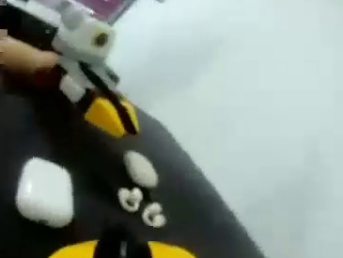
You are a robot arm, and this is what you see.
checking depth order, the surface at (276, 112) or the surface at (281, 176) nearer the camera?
Of the surface at (276, 112) and the surface at (281, 176), the camera is closer to the surface at (281, 176).

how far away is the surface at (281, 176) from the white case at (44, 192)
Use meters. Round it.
The actual distance between the white case at (44, 192) and the surface at (281, 176) is close to 0.58 meters.

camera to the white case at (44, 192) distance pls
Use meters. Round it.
The distance between the lens and the white case at (44, 192) is 0.11 meters.

